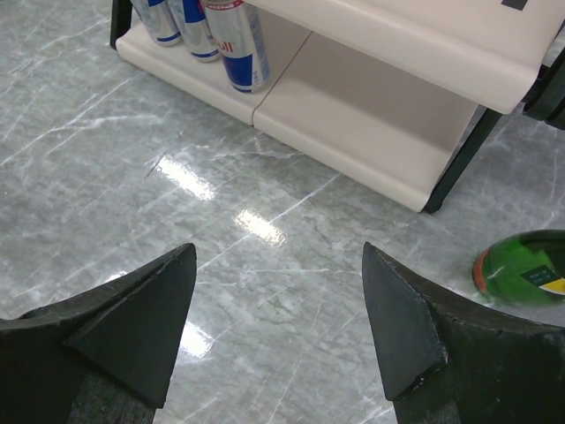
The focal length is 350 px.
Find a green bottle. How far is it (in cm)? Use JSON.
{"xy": [521, 269], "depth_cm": 28.8}
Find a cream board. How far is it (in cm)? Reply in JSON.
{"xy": [479, 49], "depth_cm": 19.4}
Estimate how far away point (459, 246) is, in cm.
38.9
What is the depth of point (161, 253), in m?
0.412
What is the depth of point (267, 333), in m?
0.377
